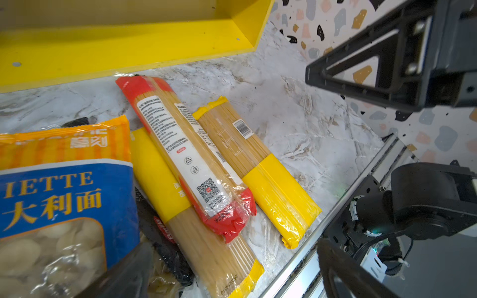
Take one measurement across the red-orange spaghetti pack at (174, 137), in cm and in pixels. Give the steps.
True size: about 27.6 cm
Opposite edges: (127, 76), (243, 227)
Size in the image = sqrt((243 - 127)^2 + (227 - 76)^2) = 190 px
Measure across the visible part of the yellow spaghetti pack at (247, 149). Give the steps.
True size: about 26.4 cm
Opposite edges: (213, 101), (305, 231)
Size in the image = sqrt((305 - 213)^2 + (231 - 101)^2) = 159 px
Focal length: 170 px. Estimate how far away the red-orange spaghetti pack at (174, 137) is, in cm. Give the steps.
Distance = focal length * true size / size in the image = 170 * 27.6 / 190 = 24.7 cm
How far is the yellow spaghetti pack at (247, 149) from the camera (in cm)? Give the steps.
Distance = focal length * true size / size in the image = 170 * 26.4 / 159 = 28.2 cm
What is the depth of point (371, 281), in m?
0.063
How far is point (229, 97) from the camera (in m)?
0.368
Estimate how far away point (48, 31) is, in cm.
29.5
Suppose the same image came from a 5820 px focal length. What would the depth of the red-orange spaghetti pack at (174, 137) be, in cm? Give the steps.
Distance = focal length * true size / size in the image = 5820 * 27.6 / 190 = 845.4 cm
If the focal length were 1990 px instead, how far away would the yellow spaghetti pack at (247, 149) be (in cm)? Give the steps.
Distance = focal length * true size / size in the image = 1990 * 26.4 / 159 = 330.4 cm
